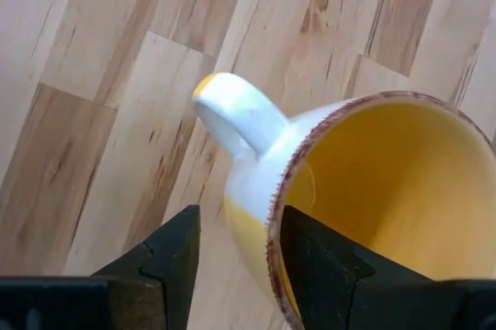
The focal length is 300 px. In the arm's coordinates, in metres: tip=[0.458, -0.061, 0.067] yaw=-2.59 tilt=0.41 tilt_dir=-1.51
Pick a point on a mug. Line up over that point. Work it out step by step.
Mug: pixel (378, 161)
Where the gripper would land: (244, 219)
Error right in the image ≈ 0.059 m
Error up in the image ≈ 0.021 m
Image right, in the arm's axes = (cos(yaw), sin(yaw)) = (cos(-2.59), sin(-2.59)) = (-0.852, -0.524)
Image up, in the arm's axes = (-sin(yaw), cos(yaw)) = (0.524, -0.852)
Move = error right * image right + error up * image up = 0.059 * (-0.852, -0.524) + 0.021 * (0.524, -0.852) = (-0.039, -0.049) m
New position = tip + move = (0.458, -0.061) + (-0.039, -0.049) = (0.419, -0.110) m
Distance to move = sqrt((-0.039)^2 + (-0.049)^2) = 0.063 m
Lined up before moving (within 0.02 m)? 0.063 >= 0.02, so no
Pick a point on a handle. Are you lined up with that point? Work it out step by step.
Handle: pixel (244, 120)
Where the gripper would land: (244, 219)
Error right in the image ≈ -0.004 m
Error up in the image ≈ 0.034 m
Image right, in the arm's axes = (cos(yaw), sin(yaw)) = (cos(-2.59), sin(-2.59)) = (-0.852, -0.524)
Image up, in the arm's axes = (-sin(yaw), cos(yaw)) = (0.524, -0.852)
Move = error right * image right + error up * image up = -0.004 * (-0.852, -0.524) + 0.034 * (0.524, -0.852) = (0.021, -0.027) m
New position = tip + move = (0.458, -0.061) + (0.021, -0.027) = (0.479, -0.088) m
Distance to move = sqrt(0.021^2 + (-0.027)^2) = 0.034 m
Lined up (within 0.02 m)? 0.034 >= 0.02, so no
